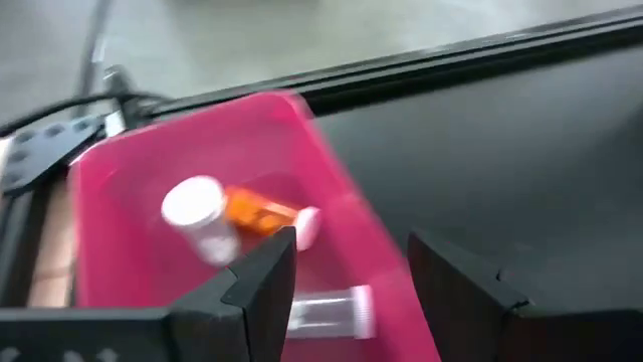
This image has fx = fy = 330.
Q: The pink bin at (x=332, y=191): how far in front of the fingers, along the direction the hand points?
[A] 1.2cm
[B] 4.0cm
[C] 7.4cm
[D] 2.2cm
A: [C]
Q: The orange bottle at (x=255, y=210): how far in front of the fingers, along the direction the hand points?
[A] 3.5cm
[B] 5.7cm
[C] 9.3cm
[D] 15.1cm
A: [C]
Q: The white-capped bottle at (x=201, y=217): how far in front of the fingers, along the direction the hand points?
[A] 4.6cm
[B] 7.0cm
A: [A]
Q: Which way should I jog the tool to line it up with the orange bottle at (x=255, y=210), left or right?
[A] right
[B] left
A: [B]
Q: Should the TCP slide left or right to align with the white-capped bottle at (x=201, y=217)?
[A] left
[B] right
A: [A]
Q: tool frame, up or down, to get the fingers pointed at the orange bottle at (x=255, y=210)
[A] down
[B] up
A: [A]
